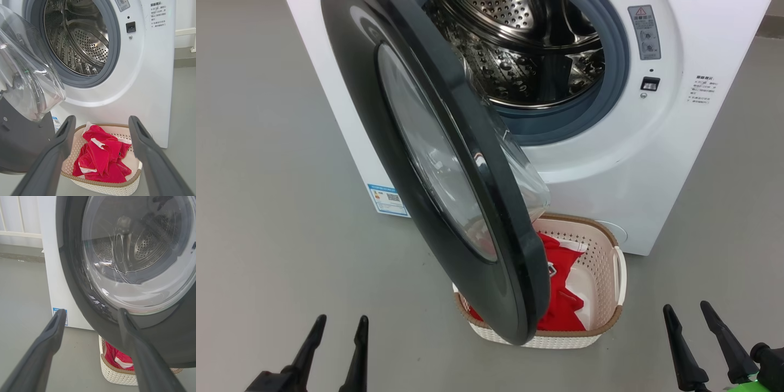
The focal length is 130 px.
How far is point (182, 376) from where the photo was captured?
54.6 cm

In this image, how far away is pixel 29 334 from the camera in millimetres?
576

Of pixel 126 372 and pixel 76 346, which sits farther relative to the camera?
pixel 76 346

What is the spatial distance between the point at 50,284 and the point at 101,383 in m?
0.431

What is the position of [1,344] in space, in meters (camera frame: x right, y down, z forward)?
(-0.403, 0.212, 0.515)

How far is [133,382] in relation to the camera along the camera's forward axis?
1.469 ft

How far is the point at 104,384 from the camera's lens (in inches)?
18.56

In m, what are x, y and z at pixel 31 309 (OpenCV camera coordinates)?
(-0.368, 0.083, 0.703)

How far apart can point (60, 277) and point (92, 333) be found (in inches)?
12.42

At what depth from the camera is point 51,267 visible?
48.5 centimetres

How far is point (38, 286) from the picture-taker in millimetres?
868

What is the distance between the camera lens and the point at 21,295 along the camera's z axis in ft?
2.551

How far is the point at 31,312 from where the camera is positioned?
26.97 inches

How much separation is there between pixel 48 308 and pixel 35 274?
412 millimetres

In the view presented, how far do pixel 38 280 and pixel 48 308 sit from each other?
12.35 inches

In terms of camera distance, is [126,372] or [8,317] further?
[8,317]

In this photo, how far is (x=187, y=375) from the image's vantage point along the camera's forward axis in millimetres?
556

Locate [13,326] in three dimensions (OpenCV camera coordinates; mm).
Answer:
(-401, 153, 595)

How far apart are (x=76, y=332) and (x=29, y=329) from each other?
0.225 meters

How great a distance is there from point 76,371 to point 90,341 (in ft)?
0.480
